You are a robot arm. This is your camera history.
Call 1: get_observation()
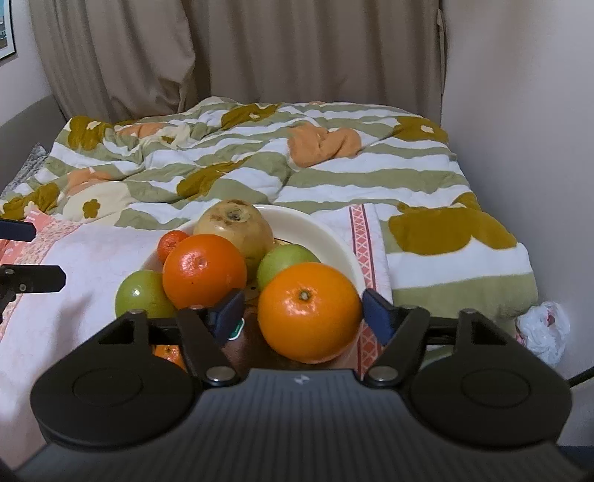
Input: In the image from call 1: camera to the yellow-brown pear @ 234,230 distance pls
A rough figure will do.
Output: About 21 centimeters from the camera.
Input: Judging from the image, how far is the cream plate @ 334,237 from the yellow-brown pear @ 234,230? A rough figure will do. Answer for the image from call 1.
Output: Somewhere around 8 centimeters.
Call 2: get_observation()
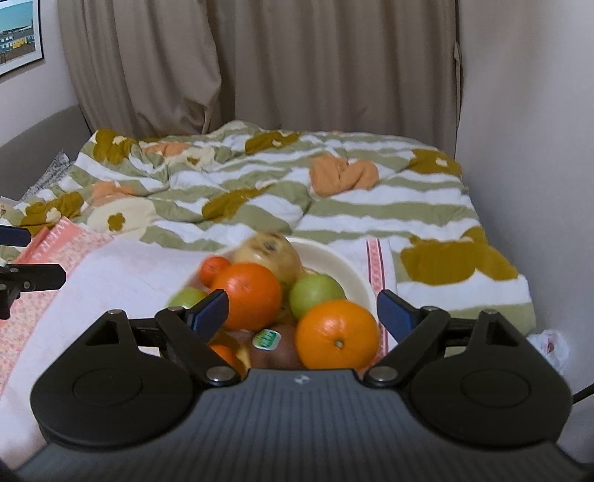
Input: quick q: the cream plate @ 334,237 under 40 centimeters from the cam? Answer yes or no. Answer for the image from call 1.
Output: Yes
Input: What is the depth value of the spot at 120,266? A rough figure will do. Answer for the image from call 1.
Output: About 27 centimeters from the camera.
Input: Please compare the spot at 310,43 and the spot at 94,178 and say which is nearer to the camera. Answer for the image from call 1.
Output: That's the spot at 94,178.
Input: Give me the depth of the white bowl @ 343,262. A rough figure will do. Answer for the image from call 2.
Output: 28 centimeters.
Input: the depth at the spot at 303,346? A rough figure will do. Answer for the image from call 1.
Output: Estimated at 11 centimeters.
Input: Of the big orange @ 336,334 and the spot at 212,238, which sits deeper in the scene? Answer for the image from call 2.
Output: The more distant is the spot at 212,238.
